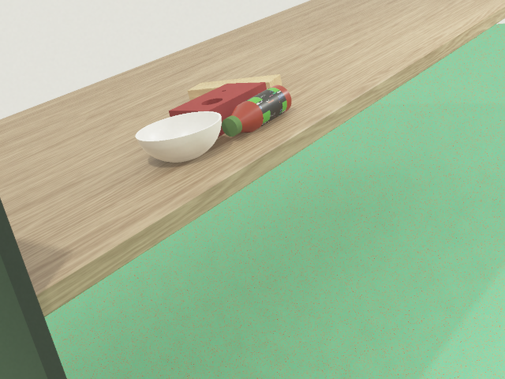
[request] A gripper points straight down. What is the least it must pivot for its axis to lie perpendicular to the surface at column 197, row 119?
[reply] 73 degrees
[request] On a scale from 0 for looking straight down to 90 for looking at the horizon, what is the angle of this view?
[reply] 69 degrees
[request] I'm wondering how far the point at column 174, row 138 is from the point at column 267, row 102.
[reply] 7.7 inches
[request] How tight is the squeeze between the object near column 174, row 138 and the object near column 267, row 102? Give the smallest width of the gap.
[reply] 0.2 inches
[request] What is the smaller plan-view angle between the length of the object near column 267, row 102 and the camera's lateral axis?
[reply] 55 degrees
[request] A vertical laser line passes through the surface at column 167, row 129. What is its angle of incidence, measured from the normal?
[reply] 67 degrees
